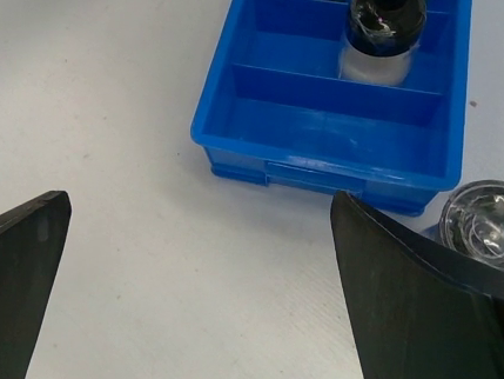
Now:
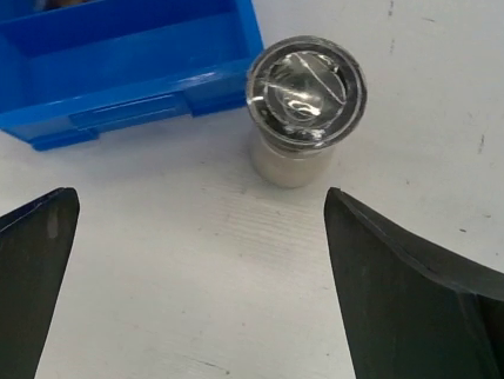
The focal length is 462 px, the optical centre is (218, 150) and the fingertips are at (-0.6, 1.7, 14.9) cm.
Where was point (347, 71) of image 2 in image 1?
out of view
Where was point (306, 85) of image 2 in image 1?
[500, 227]
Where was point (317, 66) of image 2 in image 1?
out of view
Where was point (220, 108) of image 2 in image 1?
[389, 209]
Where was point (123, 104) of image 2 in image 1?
[305, 169]
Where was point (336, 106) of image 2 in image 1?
out of view
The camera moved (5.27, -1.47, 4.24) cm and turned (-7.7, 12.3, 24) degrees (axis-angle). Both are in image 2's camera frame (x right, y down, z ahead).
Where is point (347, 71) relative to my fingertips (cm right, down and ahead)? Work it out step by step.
Same point in image 1: out of view, so can't triangulate
Depth by eye ≈ 23.8 cm
Right of the camera = (x − centre x) × depth / focal length = (347 − 218) × 23.8 / 462 = 6.6 cm
Down from the camera = (y − centre y) × depth / focal length = (71 − 150) × 23.8 / 462 = -4.1 cm
Offset = (right, down, depth) − fingertips = (6.6, -4.1, 23.8) − (-0.6, 1.7, 14.9) = (7.2, -5.8, 8.9) cm
Between the fingers? no
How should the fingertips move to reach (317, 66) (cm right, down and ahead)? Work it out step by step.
Same point in image 1: out of view, so can't triangulate
Depth by eye ≈ 23.9 cm
Right of the camera = (x − centre x) × depth / focal length = (317 − 218) × 23.9 / 462 = 5.1 cm
Down from the camera = (y − centre y) × depth / focal length = (66 − 150) × 23.9 / 462 = -4.3 cm
Offset = (right, down, depth) − fingertips = (5.1, -4.3, 23.9) − (-0.6, 1.7, 14.9) = (5.7, -6.0, 9.0) cm
Between the fingers? no
